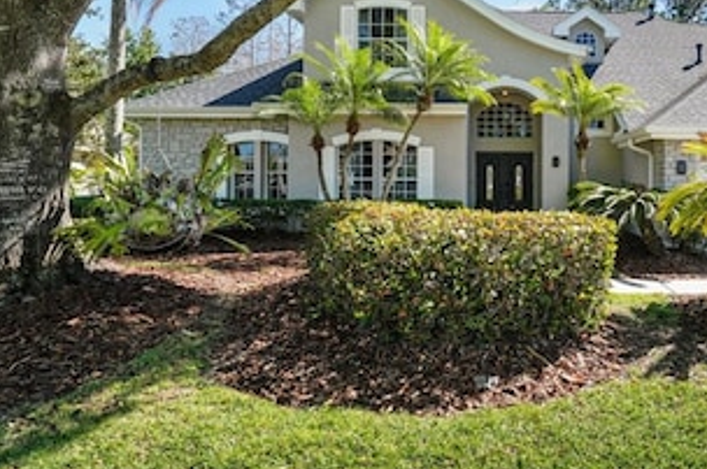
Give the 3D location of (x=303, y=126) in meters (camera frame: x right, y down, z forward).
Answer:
(-1.10, -2.75, 16.52)

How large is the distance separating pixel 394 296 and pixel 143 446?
2.01m

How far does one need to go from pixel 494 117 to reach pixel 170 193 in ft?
33.6

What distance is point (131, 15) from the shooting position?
863 inches

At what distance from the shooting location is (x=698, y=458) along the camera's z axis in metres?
3.69

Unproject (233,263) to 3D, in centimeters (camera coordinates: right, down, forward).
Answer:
(-164, 38, 1026)

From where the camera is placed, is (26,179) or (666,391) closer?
(666,391)

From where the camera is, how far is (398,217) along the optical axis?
6.21 meters

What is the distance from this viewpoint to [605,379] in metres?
4.86

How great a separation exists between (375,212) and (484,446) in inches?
128

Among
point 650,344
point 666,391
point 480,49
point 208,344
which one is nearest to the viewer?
point 666,391

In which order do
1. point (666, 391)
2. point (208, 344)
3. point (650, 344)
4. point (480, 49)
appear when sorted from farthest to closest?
point (480, 49), point (208, 344), point (650, 344), point (666, 391)

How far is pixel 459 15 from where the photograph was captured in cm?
1561

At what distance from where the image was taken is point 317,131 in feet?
46.7

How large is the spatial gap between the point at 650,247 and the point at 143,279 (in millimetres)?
8330

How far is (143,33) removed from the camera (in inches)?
1361

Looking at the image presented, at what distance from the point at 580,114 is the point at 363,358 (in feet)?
29.7

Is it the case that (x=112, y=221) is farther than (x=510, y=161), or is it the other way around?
(x=510, y=161)

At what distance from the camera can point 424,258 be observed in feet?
17.4

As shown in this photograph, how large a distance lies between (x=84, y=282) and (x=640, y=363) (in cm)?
581

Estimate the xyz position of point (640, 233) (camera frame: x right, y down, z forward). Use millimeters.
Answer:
(5328, -4, 11077)

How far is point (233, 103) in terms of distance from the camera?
55.1 ft
